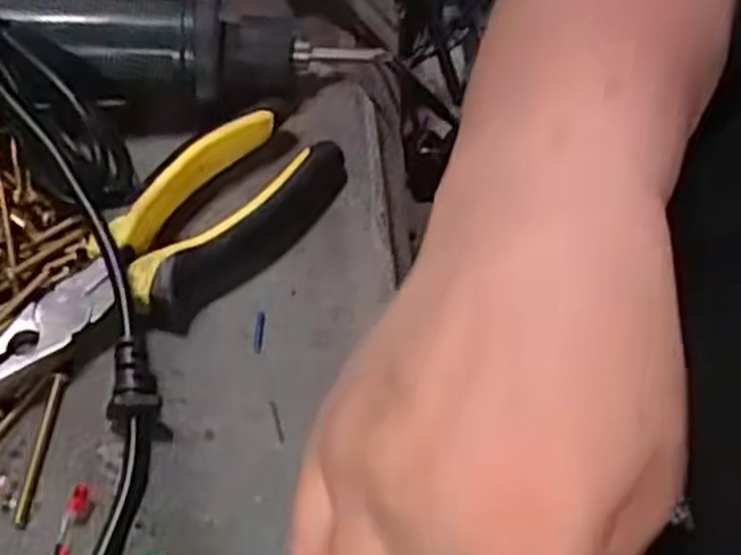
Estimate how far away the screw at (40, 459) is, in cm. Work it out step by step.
Edges: (62, 371), (17, 528)
Actual size ≈ 5.5 cm
Size in pixels = √((62 − 17)² + (528 − 371)²) = 163 px
Focal length ≈ 900 px
Distance = focal length × actual size ÷ size in pixels = 900 × 5.5 ÷ 163 = 30.4 cm
